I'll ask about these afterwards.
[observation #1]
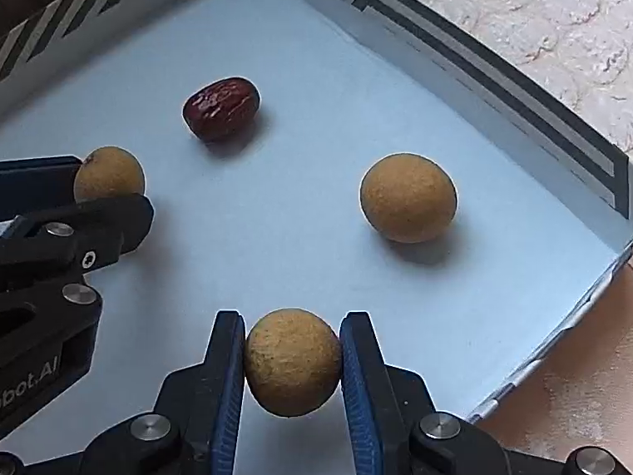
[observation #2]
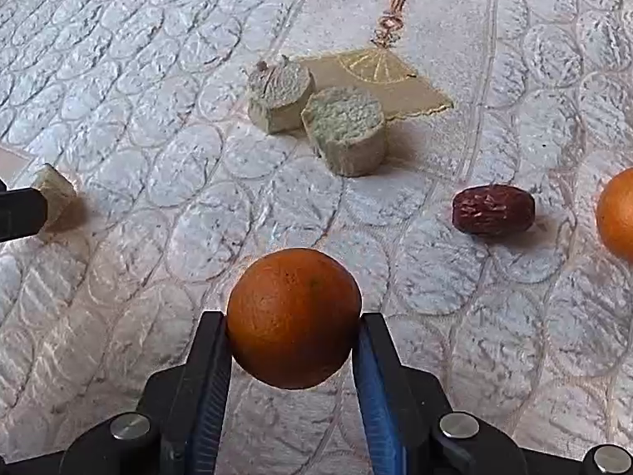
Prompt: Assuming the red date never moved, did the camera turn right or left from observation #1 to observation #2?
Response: Left.

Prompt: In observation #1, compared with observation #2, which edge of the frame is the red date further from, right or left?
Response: Right.

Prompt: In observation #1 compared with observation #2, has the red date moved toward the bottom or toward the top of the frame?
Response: Toward the top.

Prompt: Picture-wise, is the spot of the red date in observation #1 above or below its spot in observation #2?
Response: Above.

